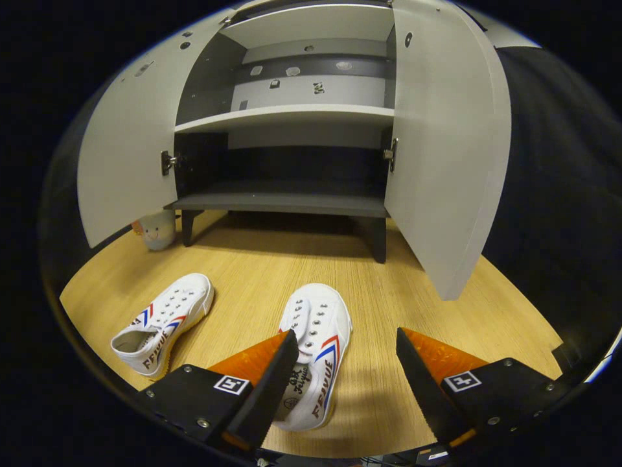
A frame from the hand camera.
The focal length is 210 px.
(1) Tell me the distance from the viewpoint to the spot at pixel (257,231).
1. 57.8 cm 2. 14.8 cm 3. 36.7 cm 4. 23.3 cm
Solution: 1
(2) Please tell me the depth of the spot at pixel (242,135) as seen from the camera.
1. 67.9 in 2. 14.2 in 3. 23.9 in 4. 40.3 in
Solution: 3
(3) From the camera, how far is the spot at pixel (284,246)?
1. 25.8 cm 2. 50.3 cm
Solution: 2
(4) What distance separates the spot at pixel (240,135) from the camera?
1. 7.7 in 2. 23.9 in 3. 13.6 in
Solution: 2
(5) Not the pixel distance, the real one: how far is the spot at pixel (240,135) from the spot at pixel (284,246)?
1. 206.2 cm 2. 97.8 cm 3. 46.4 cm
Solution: 3
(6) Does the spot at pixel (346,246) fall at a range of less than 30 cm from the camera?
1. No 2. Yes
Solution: 1
